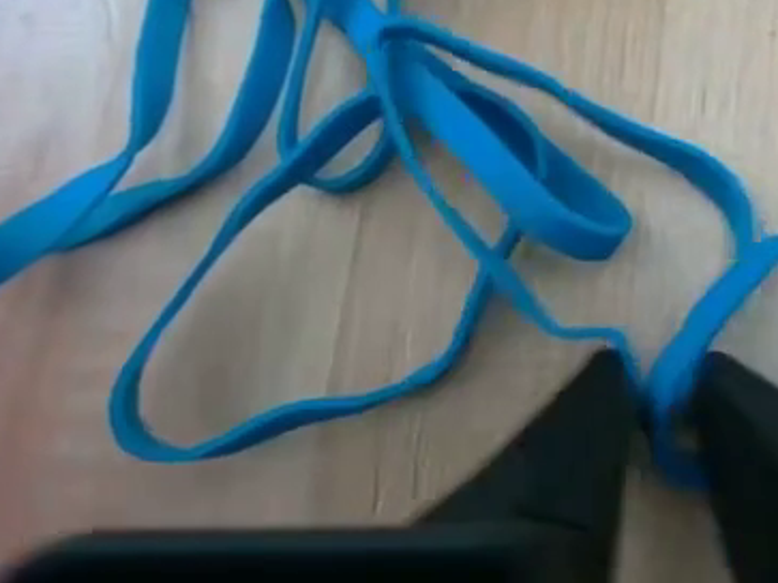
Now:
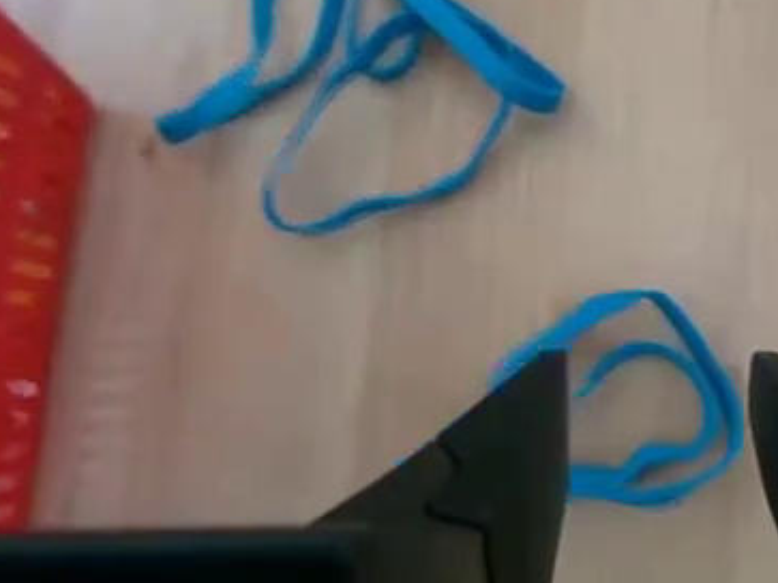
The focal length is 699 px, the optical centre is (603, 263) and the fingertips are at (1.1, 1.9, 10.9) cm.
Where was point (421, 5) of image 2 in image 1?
[400, 86]
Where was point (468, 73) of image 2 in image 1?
[474, 190]
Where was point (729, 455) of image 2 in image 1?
out of view
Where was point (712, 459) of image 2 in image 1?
out of view
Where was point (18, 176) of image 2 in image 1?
out of view
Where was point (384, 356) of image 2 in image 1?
out of view
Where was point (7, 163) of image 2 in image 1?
out of view
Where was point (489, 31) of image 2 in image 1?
[511, 122]
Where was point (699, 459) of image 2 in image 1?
out of view
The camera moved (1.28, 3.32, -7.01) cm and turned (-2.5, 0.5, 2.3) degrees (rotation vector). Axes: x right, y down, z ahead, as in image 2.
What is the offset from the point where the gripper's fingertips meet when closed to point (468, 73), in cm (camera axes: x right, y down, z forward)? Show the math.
In image 1: (474, 190)
Lens distortion: small
With the camera's turn undone = (474, 190) rotated by (2.5, -0.5, -2.3) degrees = (464, 164)
Shift in y = 164 − 73 = 91 px
Pixels from centre = 164 − 263 = -99 px
Depth = (focal length × move down − pixels from centre × move ahead) / shift = (699 × 3.32 − (-99) × (-7.01)) / 91 = (2320.68 − 693.99) / 91 = 1626.69 / 91 = 17.9 cm
Right of the camera = (x − centre x) × depth / focal length = (468 − 603) × 17.9 / 699 = -3.5 cm
Down from the camera = (y − centre y) × depth / focal length = (73 − 263) × 17.9 / 699 = -4.9 cm
From the fingertips = (right, down, depth) − fingertips = (-3.5, -4.9, 17.9) − (1.1, 1.9, 10.9) = (-4.6, -6.8, 7.0) cm
Would closing now pinch that exact spot? no
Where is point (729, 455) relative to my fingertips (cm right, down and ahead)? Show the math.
In image 1: out of view, so can't triangulate
Depth by eye ≈ 16.6 cm
Right of the camera = (x − centre x) × depth / focal length = (729 − 603) × 16.6 / 699 = 3.0 cm
Down from the camera = (y − centre y) × depth / focal length = (455 − 263) × 16.6 / 699 = 4.6 cm
From the fingertips = (right, down, depth) − fingertips = (3.0, 4.6, 16.6) − (1.1, 1.9, 10.9) = (1.9, 2.7, 5.7) cm
Would closing now pinch that exact spot? no
